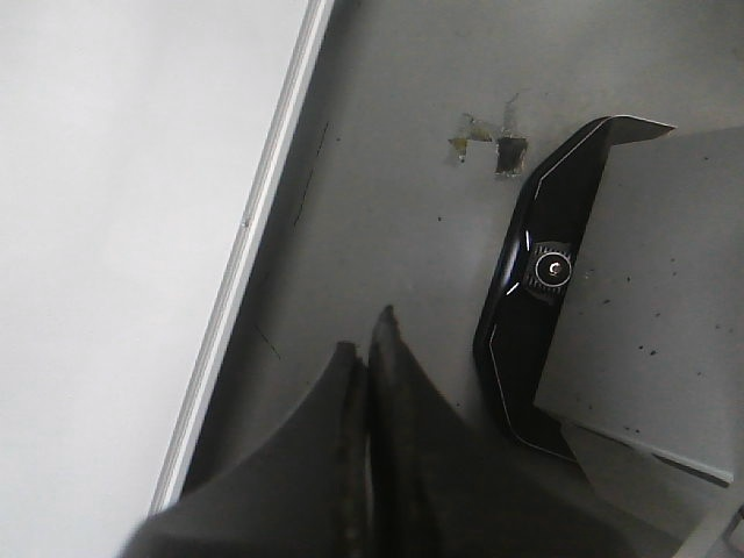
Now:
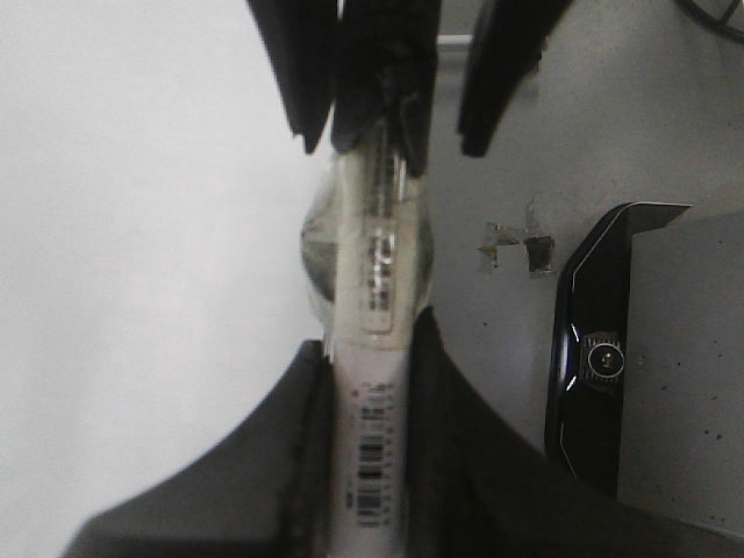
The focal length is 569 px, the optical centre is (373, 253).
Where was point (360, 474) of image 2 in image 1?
moved
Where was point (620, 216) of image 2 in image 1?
[601, 127]
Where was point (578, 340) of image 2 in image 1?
[528, 247]
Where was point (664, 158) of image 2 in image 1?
[659, 76]
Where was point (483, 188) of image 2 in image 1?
[466, 75]
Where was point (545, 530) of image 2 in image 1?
on the gripper
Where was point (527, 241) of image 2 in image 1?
[500, 140]
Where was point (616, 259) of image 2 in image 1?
[587, 171]
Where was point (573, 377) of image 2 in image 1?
[516, 282]
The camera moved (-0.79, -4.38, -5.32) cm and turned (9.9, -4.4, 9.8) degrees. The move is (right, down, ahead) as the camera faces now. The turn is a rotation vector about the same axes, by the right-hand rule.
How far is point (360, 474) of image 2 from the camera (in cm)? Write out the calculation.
In image 1: it moved, so can't triangulate
Estimated depth ≈ 9.2 cm
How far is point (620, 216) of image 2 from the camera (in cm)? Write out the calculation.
In image 1: (601, 127)
Lens distortion: small
Without the rotation = (601, 127) rotated by (-9.9, 4.4, -9.8) degrees = (629, 184)
Parallax in y = 184 - 216 = -32 px
Pixels from centre = 184 - 253 = -69 px
Depth = (focal length · move down - pixels from centre · move ahead) / parallax = (569 · (-4.38) - (-69) · (-5.32)) / (-32) = (-2492.22 - 367.08) / (-32) = -2859.3 / (-32) = 89.4 cm
